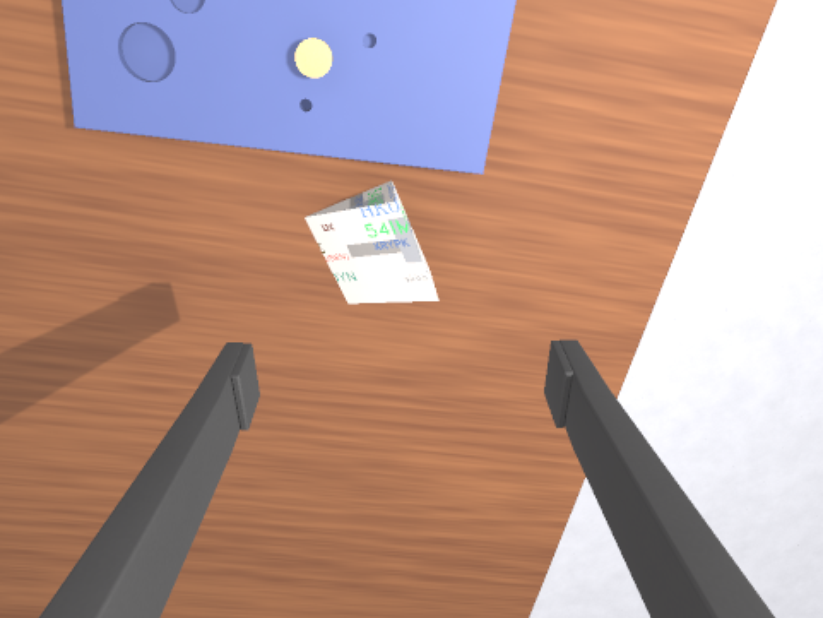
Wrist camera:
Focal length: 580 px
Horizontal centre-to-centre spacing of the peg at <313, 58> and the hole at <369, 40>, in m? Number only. 0.03
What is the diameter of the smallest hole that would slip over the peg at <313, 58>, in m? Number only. 0.02
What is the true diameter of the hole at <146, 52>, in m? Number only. 0.03
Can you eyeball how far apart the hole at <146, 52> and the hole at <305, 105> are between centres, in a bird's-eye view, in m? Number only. 0.08
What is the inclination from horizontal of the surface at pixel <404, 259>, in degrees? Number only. 38
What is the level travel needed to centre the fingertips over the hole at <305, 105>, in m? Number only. 0.06
